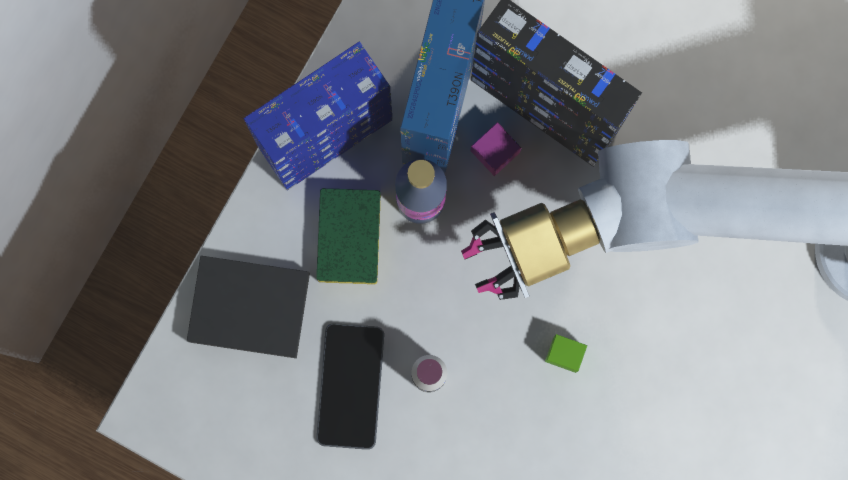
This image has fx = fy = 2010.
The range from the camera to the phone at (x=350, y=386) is 2.44 meters.
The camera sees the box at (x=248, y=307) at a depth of 2.43 meters.
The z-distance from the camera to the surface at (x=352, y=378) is 2.44 meters.
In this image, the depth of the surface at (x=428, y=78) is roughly 2.21 meters.
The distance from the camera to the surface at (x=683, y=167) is 2.28 meters.
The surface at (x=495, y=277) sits 2.32 meters from the camera.
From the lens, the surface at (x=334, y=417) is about 2.44 meters away.
